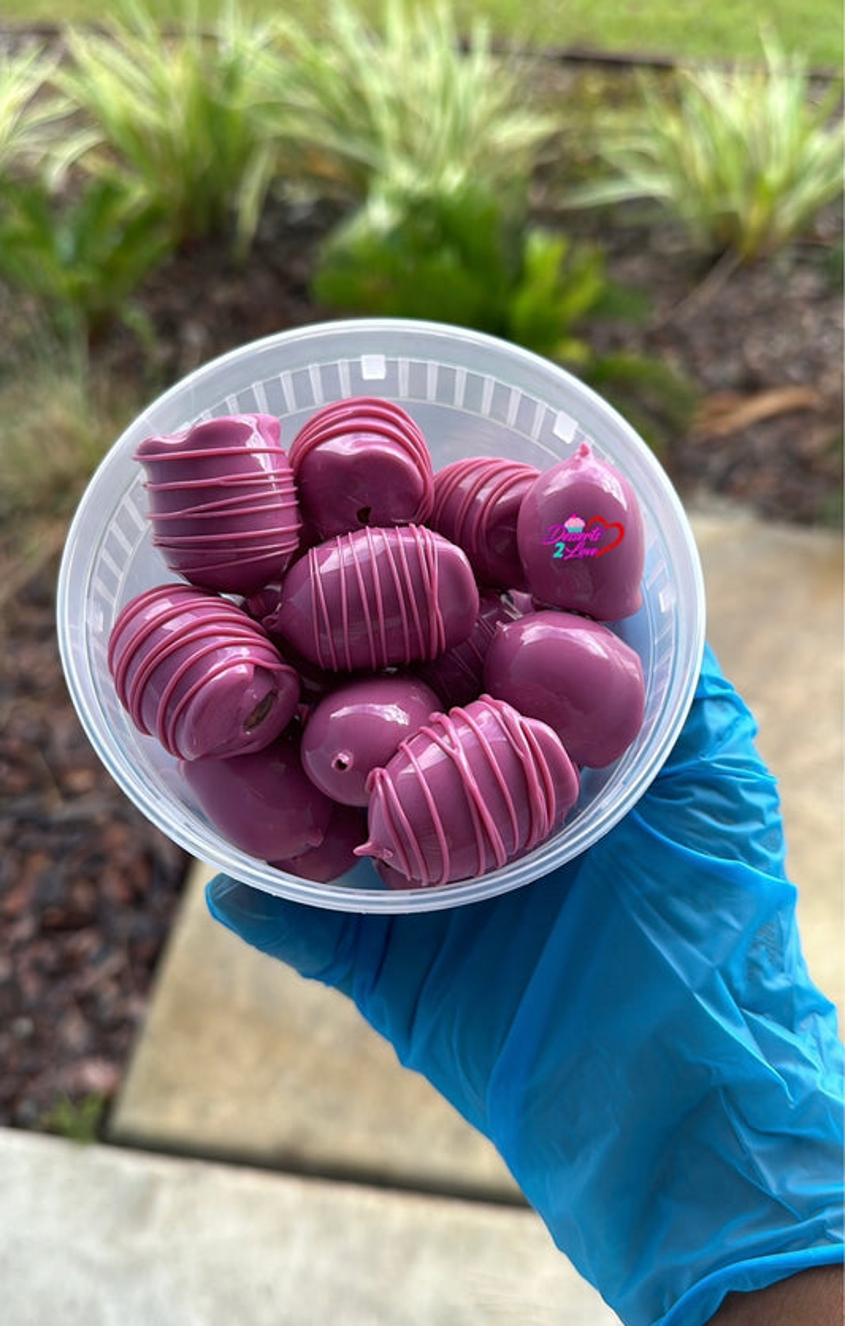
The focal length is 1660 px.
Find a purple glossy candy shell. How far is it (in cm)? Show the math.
Position in the image: (468, 794)
Edge pixels: (357, 853), (562, 745)
Size in pixels = √((562 − 357)² + (853 − 745)²) = 232 px
Actual size ≈ 3.7 cm
Distance from the camera = focal length × actual size / size in pixels = 1660 × 3.7 / 232 = 26.5 cm
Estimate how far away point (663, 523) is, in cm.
31.0
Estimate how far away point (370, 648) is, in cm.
28.5
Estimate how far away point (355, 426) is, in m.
0.296
